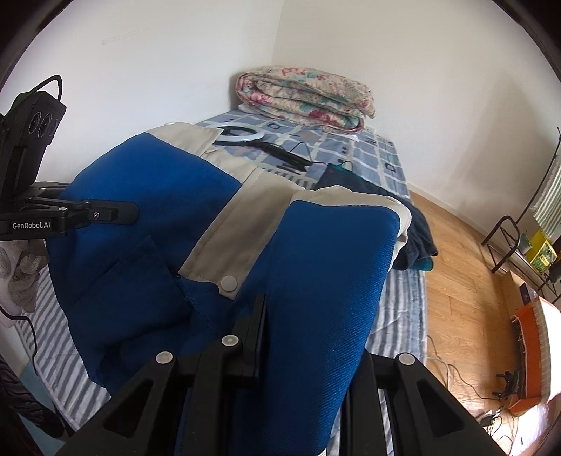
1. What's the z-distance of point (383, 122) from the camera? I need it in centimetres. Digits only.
126.5
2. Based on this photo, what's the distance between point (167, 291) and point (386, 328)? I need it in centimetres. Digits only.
34.6
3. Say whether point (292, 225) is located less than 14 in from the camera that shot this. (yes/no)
yes
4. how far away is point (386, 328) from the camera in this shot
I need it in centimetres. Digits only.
33.0
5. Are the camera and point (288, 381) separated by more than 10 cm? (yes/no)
no
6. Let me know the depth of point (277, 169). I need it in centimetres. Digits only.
65.6
